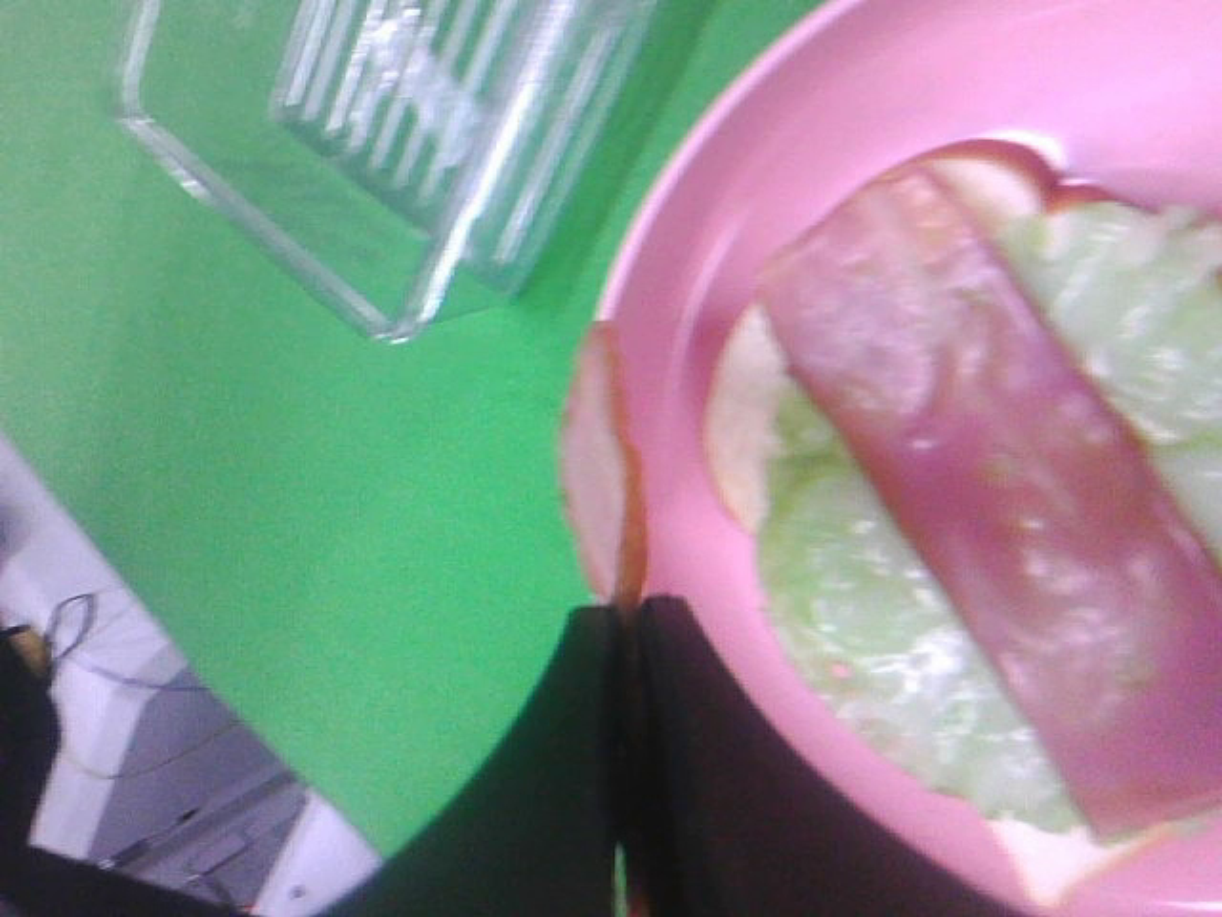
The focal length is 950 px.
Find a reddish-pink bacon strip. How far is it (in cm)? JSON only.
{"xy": [1016, 482], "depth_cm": 17.2}
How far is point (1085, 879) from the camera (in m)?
0.185
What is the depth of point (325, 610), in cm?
32.9
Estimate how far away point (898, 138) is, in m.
0.198
